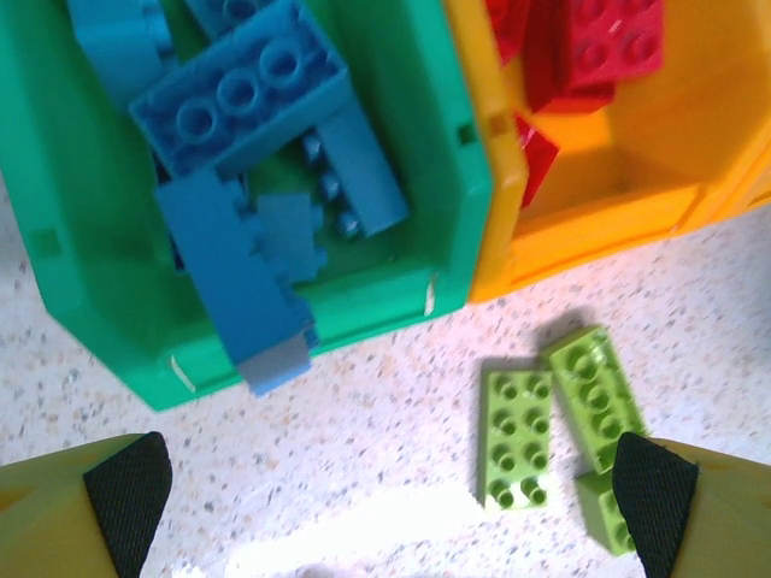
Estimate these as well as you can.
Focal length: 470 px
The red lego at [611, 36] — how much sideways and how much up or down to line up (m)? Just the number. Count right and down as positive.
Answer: (0.077, -0.078)
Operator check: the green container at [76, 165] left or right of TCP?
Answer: left
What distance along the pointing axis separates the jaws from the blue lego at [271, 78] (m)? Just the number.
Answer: 0.091
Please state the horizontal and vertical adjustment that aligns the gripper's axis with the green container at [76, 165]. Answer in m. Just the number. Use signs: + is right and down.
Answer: (-0.086, -0.045)
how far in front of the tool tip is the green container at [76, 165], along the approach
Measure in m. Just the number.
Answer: 0.058
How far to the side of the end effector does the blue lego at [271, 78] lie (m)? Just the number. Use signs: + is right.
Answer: -0.039
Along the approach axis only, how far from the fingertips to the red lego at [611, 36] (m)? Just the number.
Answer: 0.122
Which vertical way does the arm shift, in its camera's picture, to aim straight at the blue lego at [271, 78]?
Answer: up
